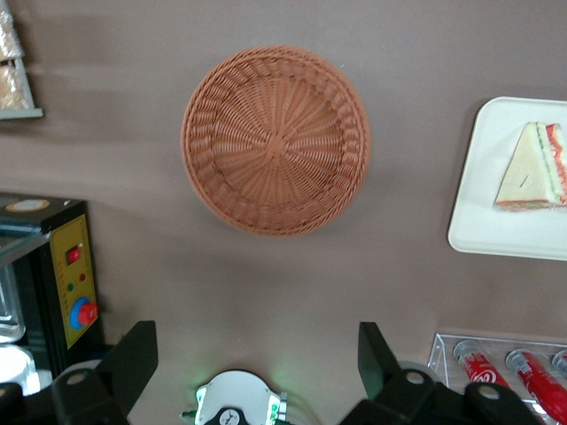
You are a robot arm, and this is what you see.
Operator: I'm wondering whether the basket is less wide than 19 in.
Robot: yes
